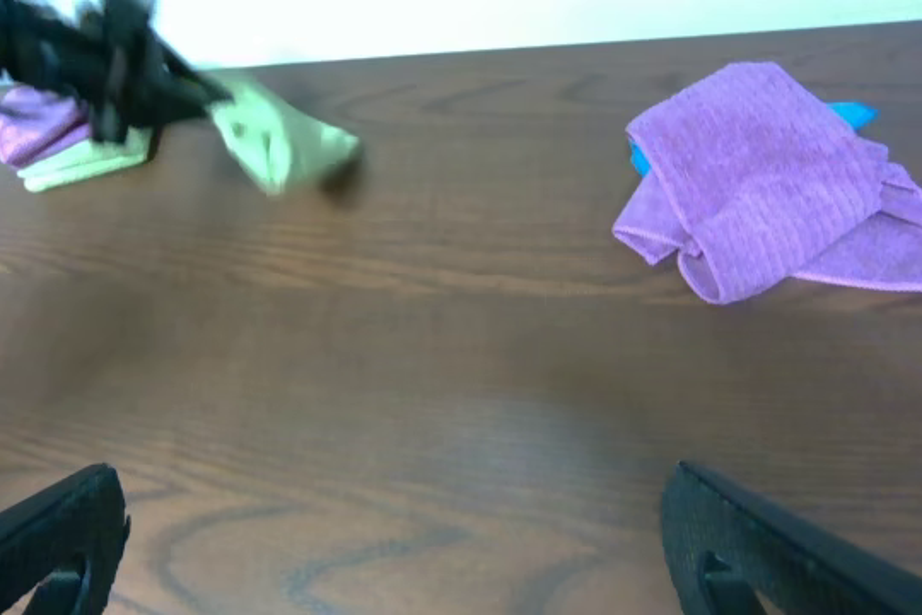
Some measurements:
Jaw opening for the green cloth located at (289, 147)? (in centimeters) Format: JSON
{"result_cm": 6.7}
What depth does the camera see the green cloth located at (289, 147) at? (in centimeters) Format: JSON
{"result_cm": 43.8}
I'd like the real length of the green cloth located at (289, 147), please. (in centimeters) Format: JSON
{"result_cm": 10.8}
